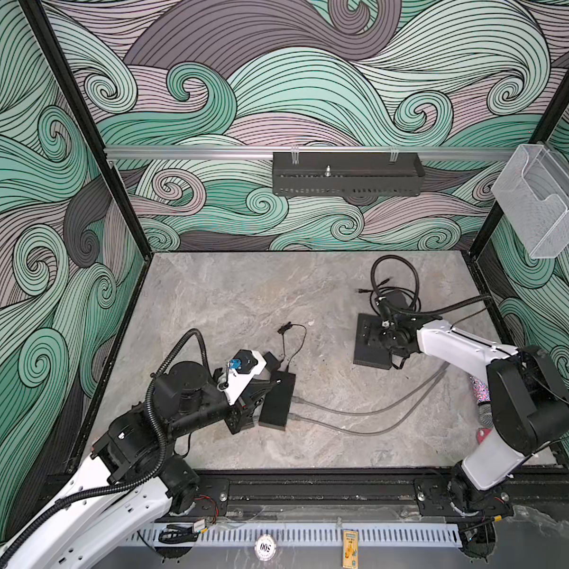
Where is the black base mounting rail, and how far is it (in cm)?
(218, 496), 74.6 cm
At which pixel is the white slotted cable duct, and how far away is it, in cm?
(436, 532), 71.2 cm
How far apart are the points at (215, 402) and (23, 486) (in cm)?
50.2
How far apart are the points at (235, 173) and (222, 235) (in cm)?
26.6
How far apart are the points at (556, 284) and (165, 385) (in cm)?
97.7
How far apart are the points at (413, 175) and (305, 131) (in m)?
0.328
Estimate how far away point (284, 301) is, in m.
1.113
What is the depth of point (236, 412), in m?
0.579
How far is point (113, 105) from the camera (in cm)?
89.5
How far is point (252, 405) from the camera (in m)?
0.581
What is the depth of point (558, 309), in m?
0.904
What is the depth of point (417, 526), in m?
0.718
